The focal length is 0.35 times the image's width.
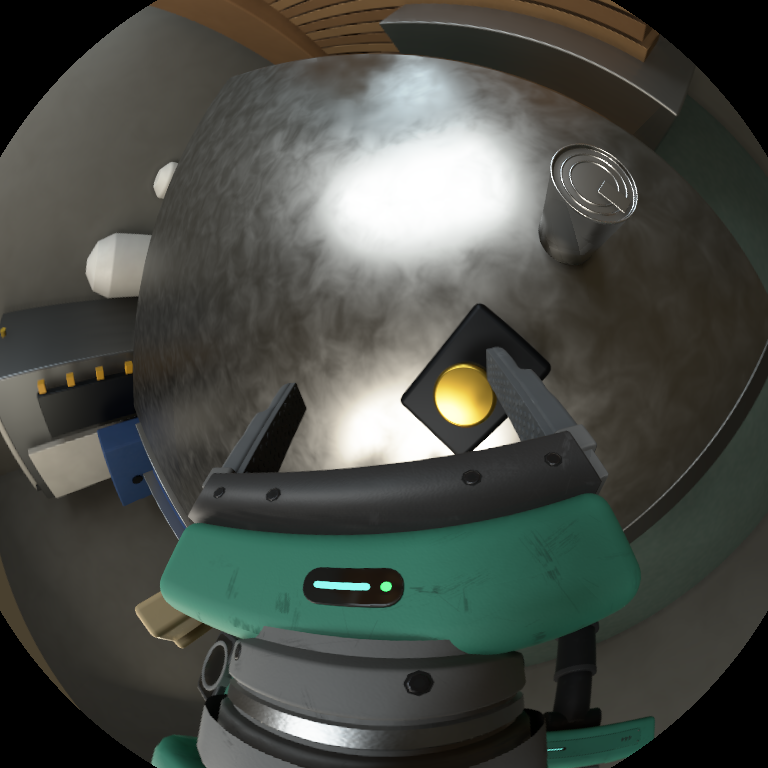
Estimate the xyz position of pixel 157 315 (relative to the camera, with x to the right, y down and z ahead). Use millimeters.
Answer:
(-849, -257, 733)

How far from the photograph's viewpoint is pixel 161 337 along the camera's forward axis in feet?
2.39

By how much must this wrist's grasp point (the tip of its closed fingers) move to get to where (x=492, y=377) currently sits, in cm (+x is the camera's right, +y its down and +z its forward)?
(5.4, -0.1, -1.6)

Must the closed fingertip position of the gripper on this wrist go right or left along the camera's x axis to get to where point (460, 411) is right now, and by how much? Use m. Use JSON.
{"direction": "right", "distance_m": 0.061}

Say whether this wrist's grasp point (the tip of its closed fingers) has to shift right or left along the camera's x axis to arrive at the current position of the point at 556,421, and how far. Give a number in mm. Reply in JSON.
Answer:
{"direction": "right", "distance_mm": 56}

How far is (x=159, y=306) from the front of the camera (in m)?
0.71

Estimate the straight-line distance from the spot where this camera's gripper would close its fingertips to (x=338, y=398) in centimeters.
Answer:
25.3

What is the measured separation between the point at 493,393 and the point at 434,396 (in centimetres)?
5.1

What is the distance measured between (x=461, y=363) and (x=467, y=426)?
0.05m

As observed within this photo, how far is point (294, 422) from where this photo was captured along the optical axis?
143 mm

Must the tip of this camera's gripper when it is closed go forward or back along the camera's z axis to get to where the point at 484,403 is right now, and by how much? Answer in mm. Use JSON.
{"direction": "forward", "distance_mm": 56}

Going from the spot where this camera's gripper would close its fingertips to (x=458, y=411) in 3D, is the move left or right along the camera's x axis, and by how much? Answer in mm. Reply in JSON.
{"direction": "right", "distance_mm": 59}

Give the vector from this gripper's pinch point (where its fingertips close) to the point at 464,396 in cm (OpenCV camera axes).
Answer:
(6.3, 1.2, 6.3)

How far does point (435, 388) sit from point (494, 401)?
51mm

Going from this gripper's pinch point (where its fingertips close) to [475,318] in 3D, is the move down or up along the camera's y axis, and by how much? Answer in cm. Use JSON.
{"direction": "up", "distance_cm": 6.1}

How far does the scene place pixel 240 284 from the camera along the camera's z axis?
1.508 feet

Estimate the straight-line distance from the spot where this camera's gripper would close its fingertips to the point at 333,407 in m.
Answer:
0.27

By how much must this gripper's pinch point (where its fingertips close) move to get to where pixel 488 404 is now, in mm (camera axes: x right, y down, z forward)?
(81, 19, 55)

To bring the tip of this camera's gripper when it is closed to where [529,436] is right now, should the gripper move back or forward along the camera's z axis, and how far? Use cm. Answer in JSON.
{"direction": "back", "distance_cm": 6.3}

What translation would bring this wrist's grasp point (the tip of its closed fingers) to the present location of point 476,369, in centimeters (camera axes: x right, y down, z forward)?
(7.1, -1.0, 5.5)
